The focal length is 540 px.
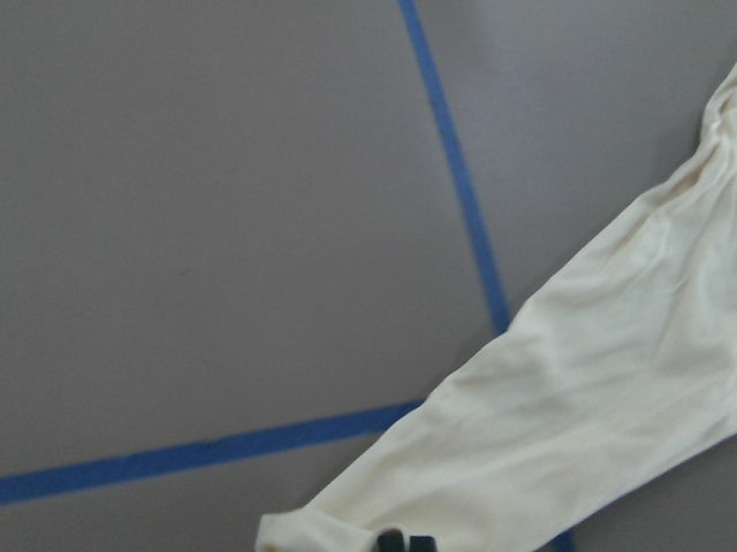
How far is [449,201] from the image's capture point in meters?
0.282

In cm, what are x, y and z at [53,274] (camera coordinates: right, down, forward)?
(-14.2, -0.2, 24.1)

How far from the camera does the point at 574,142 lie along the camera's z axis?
1.017ft

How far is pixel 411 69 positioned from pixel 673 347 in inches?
8.27

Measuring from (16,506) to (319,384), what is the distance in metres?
0.122

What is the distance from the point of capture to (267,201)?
270mm

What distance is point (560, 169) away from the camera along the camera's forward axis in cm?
30.0

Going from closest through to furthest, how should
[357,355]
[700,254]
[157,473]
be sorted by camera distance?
[157,473] → [357,355] → [700,254]

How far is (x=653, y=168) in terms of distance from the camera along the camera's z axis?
12.14 inches

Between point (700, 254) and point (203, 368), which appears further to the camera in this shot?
point (700, 254)

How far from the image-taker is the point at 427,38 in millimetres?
336

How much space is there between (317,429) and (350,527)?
4.1 cm

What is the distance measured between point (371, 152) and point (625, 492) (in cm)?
20.3

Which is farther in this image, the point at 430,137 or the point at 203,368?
the point at 430,137

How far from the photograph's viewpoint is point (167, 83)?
0.297m

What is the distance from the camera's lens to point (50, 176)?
0.262 m

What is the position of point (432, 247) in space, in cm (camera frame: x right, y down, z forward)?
(3.2, -1.6, 26.9)

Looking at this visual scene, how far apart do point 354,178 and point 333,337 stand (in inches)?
3.52

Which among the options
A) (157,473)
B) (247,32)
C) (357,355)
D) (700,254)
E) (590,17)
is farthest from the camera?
(590,17)

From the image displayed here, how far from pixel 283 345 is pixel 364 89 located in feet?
0.532

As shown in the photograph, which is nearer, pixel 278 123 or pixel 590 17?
pixel 278 123

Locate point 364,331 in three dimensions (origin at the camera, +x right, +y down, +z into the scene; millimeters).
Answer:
(-2, 24, 245)

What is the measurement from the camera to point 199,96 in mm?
295
